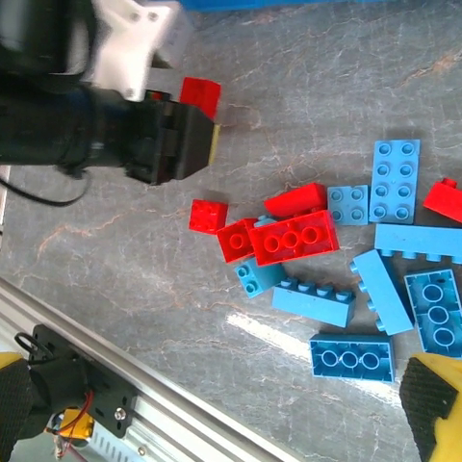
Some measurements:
Would a gripper starting at the right edge of the image have more or less risk of hitting the blue brick @ (341, 356) than one at the left edge?

more

Splitting the photo down the middle, which half would be wrong to throw away if the small light-blue studded plastic brick @ (397, 158) is needed, left or right?

right

